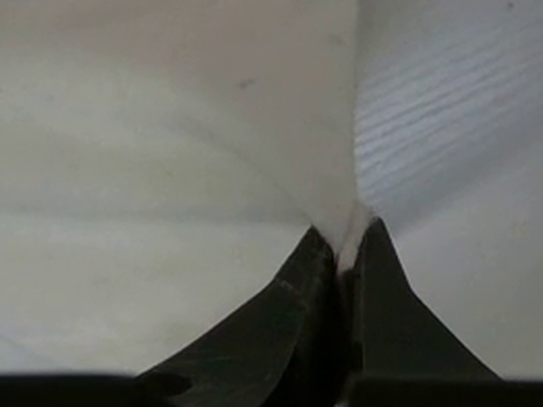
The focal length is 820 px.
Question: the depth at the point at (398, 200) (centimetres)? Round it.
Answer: approximately 23 centimetres

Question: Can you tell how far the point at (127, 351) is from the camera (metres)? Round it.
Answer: approximately 0.27 metres

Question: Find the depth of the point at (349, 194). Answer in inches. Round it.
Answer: approximately 9 inches

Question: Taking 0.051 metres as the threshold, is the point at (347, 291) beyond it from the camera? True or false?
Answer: true

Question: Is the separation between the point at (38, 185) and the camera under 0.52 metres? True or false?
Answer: true

